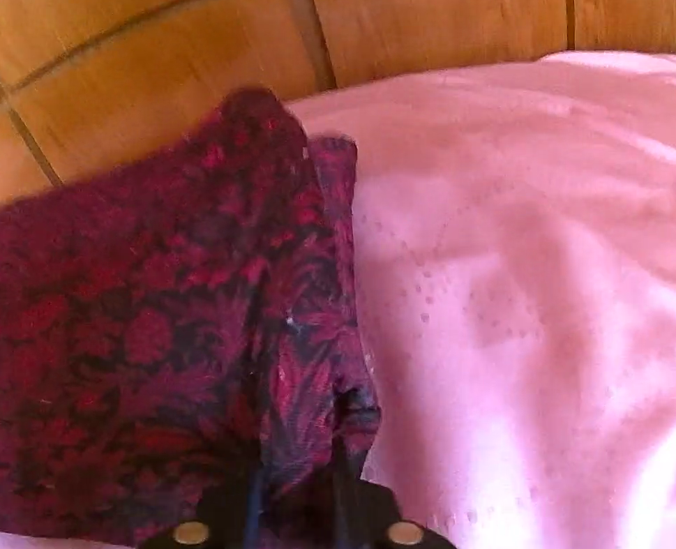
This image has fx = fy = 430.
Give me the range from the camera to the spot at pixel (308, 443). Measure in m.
~0.124m.
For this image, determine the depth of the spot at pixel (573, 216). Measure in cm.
~24.7cm.
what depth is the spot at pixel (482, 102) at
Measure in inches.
~15.9in.
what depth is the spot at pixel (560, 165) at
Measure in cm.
~29.3cm.
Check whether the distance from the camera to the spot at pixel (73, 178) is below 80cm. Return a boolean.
True
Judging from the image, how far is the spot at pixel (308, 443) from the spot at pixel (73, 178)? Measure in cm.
~56.4cm.
